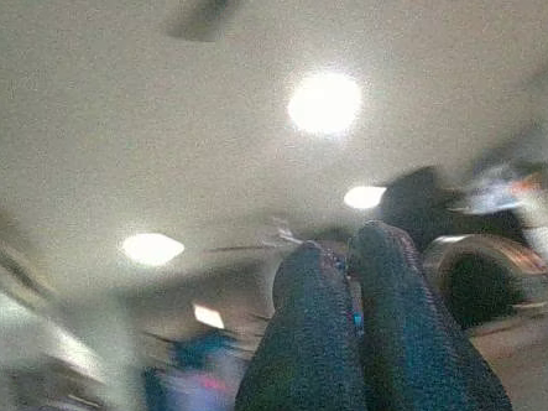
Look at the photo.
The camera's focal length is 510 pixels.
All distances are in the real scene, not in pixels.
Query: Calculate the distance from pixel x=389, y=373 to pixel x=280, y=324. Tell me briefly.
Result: The distance separating pixel x=389, y=373 and pixel x=280, y=324 is roughly 1.6 cm.
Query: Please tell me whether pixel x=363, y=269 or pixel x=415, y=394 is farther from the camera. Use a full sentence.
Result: Of the pair pixel x=363, y=269 and pixel x=415, y=394, the one farther out is pixel x=363, y=269.
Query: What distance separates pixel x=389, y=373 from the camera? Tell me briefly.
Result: The scene depth at pixel x=389, y=373 is 6.3 cm.
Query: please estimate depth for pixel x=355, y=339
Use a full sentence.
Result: The estimated depth of pixel x=355, y=339 from the camera is 6.8 cm.
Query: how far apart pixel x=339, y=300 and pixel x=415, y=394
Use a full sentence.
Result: Measured in 3D, the distance from pixel x=339, y=300 to pixel x=415, y=394 is 1.9 cm.
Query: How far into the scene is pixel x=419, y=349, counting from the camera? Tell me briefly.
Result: The depth of pixel x=419, y=349 is 6.2 cm.
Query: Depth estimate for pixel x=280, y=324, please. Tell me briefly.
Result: The image puts pixel x=280, y=324 at a depth of 6.9 cm.
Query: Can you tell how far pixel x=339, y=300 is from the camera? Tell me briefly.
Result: The scene depth at pixel x=339, y=300 is 7.3 cm.
